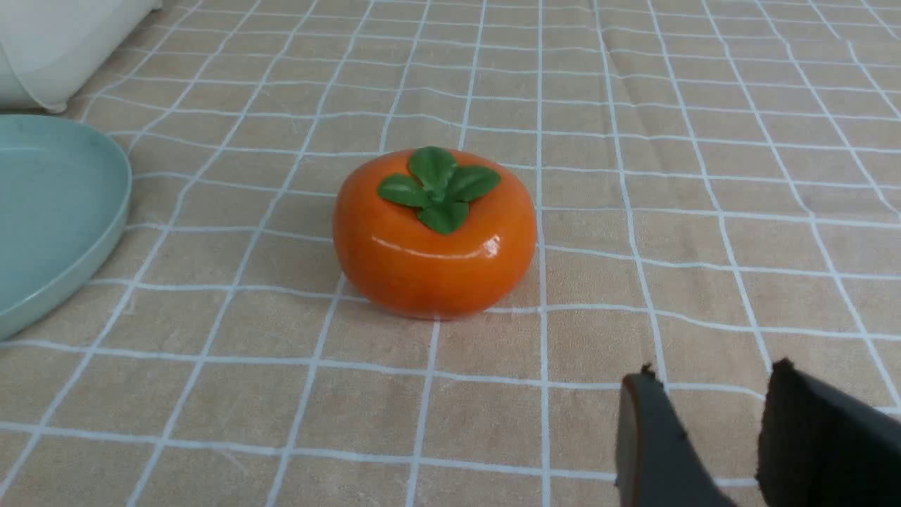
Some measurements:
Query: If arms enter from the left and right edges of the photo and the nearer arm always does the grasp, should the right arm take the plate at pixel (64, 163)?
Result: No
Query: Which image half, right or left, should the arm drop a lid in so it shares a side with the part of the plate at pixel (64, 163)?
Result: Left
